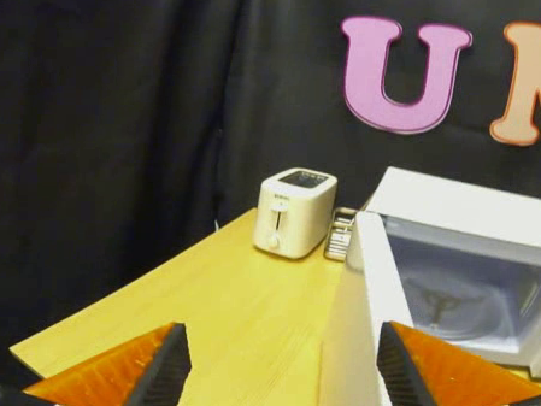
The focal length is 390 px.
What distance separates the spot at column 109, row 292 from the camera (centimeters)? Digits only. 79.0
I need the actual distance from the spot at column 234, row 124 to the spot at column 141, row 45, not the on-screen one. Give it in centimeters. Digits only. 38.1
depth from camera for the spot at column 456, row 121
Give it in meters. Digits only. 0.755
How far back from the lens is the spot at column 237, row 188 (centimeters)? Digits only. 105.2
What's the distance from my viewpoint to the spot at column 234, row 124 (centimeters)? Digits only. 99.9
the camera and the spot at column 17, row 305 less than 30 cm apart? nope
